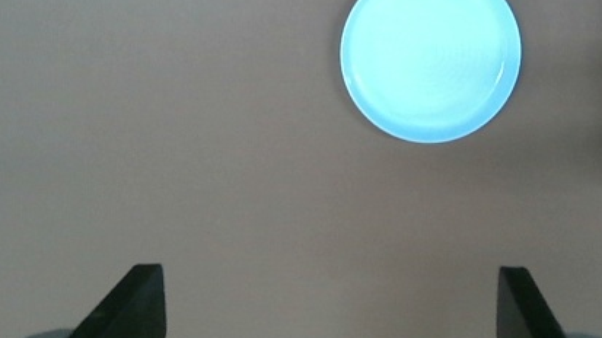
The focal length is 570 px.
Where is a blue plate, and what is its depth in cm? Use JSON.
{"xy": [430, 53], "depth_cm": 59.8}
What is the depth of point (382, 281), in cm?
63.5
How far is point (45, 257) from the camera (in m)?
0.628
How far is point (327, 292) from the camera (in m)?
0.636
